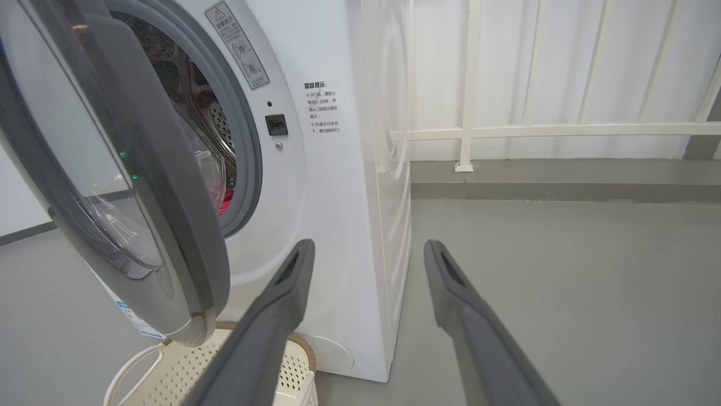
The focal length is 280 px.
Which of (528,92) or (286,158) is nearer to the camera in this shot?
(286,158)

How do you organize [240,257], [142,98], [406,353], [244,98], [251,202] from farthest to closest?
[406,353], [240,257], [251,202], [244,98], [142,98]

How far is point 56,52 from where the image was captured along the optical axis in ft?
0.425

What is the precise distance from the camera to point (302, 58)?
24.6 centimetres

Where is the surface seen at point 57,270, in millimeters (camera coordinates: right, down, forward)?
(-1151, 173, 1006)

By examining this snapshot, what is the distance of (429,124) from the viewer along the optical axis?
1.256m

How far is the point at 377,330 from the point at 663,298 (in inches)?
27.32

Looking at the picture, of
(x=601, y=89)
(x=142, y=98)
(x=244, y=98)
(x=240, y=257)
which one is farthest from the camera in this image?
(x=601, y=89)

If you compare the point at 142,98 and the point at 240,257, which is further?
the point at 240,257

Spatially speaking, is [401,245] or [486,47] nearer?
[401,245]

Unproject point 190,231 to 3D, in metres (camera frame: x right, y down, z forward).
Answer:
(-0.113, 0.004, 0.185)

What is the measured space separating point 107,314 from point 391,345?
81.7 centimetres

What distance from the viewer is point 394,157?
1.484 feet

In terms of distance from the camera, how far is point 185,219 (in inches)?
7.11

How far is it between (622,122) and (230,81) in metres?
1.396

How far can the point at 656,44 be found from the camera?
89.1cm

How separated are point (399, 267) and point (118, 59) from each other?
525mm

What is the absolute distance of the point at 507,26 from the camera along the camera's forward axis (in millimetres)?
1026

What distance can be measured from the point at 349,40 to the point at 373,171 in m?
0.133

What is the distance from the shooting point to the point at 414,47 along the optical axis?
108.4 cm

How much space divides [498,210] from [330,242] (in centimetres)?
87.4

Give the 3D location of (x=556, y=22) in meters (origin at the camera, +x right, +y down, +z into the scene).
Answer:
(0.730, -0.749, 0.973)

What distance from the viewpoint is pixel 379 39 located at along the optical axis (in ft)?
1.048
